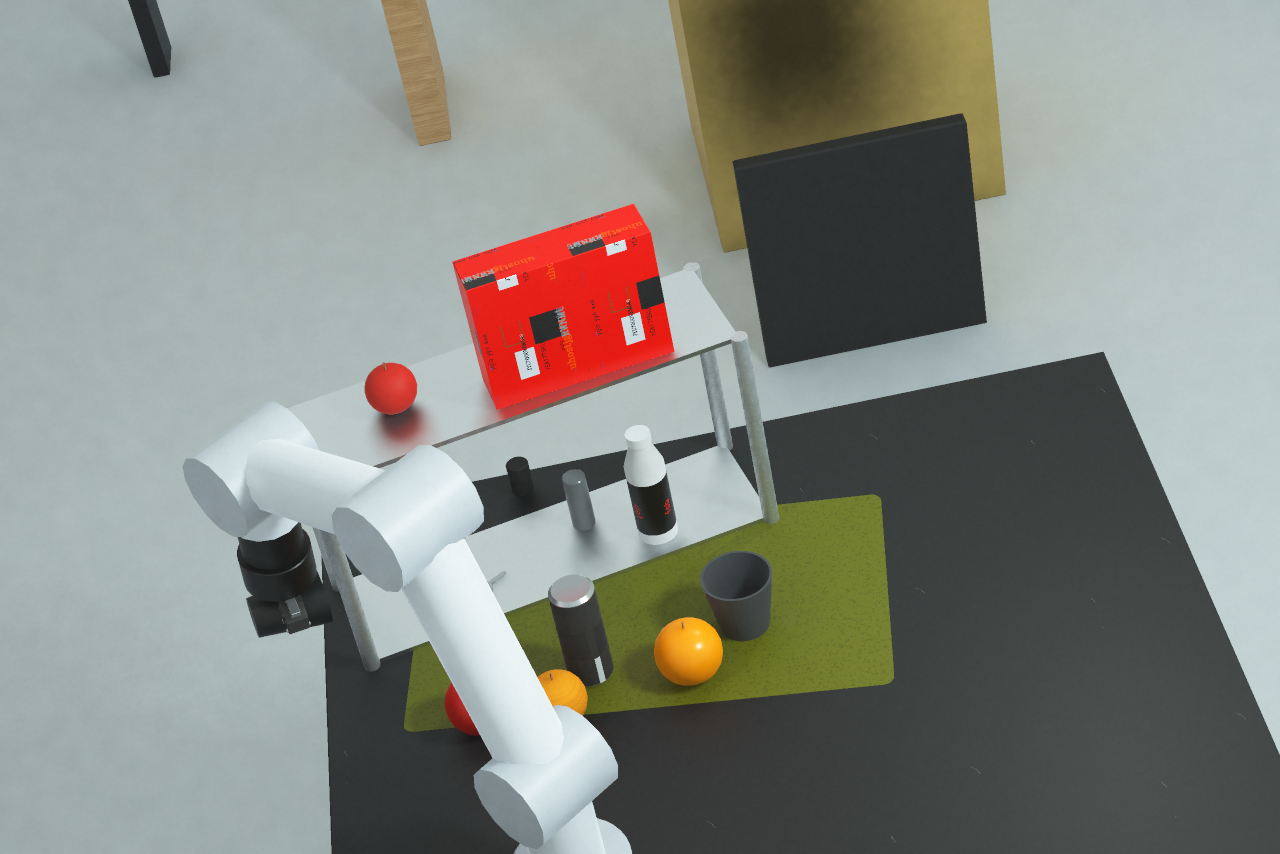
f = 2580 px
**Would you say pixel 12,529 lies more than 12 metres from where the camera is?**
no

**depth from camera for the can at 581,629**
Its depth is about 2.89 metres.

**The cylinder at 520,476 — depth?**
That's 3.21 metres.

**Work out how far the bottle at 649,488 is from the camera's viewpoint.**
Depth: 3.06 metres.

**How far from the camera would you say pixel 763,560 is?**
2.96 metres from the camera.

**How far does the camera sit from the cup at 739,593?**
Depth: 3.00 metres.

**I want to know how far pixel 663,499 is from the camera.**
That's 3.08 metres.

